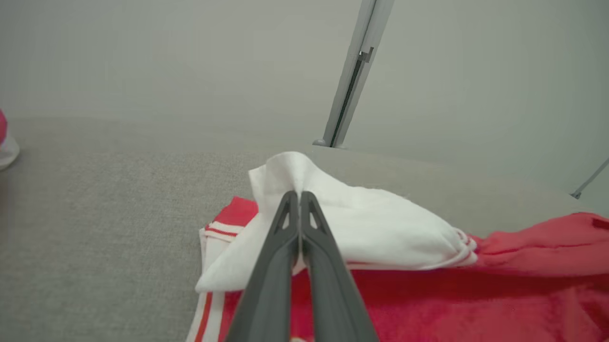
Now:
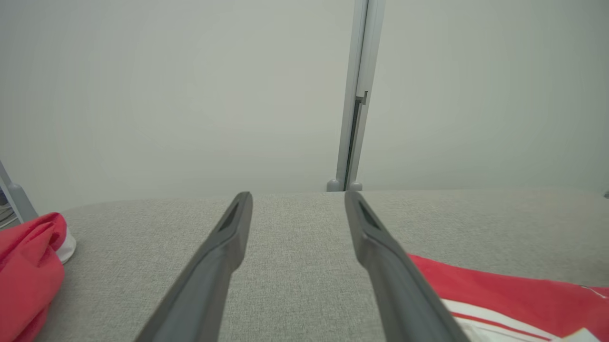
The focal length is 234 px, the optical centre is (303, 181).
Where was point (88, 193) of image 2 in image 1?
[45, 112]
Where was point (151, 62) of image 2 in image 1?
out of view
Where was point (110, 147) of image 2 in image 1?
[74, 60]
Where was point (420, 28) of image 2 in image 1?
out of view
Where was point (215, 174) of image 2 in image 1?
[194, 111]
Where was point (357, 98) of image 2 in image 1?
[361, 53]
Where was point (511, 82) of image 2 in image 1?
[516, 68]
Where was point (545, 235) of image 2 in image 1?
[525, 215]
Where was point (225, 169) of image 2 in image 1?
[206, 108]
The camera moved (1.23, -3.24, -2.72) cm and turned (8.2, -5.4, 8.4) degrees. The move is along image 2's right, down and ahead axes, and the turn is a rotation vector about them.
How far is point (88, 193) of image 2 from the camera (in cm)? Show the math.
In image 1: (45, 112)
Lens distortion: too large to triangulate
Depth ≈ 68.4 cm
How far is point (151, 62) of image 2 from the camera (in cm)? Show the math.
In image 1: out of view, so can't triangulate
Depth ≈ 54.5 cm
